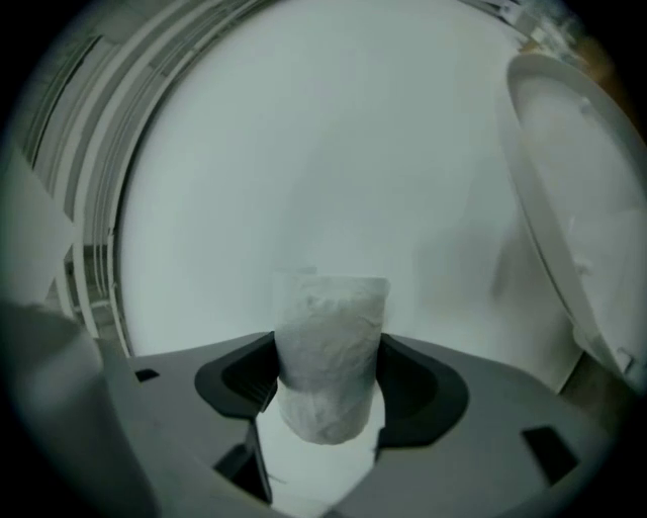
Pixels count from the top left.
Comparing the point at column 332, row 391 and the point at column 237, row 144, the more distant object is the point at column 237, row 144.
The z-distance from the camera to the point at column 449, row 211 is 0.179m.
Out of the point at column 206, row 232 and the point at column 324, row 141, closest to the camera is the point at column 324, row 141.
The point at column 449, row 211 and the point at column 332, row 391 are 0.249m apart.
